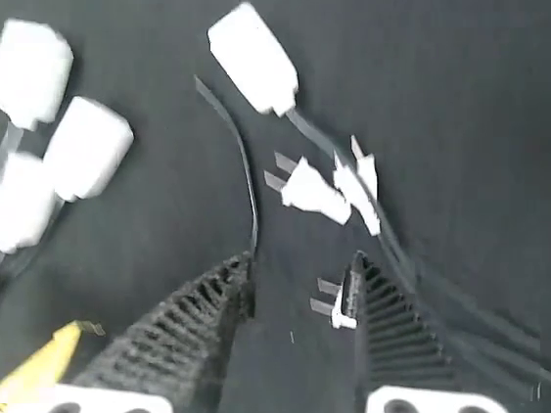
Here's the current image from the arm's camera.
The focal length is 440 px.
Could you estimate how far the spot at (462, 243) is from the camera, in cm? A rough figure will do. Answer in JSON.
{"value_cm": 25}
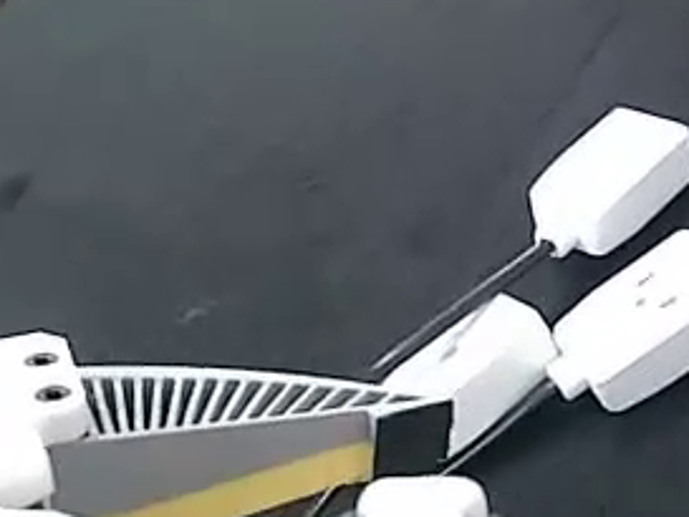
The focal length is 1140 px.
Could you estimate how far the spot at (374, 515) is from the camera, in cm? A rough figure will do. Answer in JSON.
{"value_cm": 13}
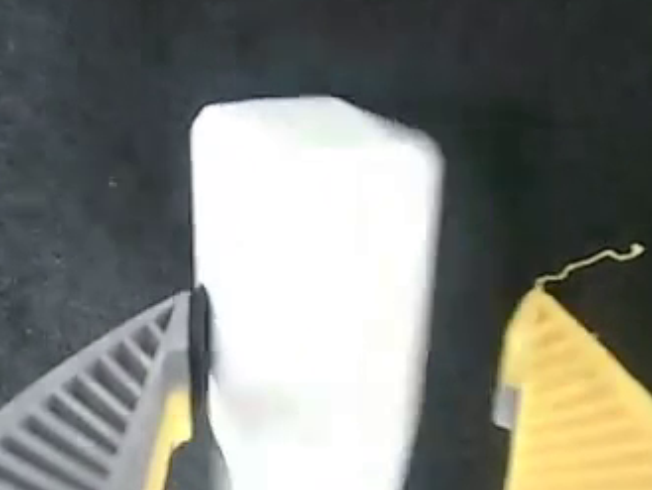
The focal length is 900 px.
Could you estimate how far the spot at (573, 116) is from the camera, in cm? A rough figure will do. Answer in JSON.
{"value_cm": 12}
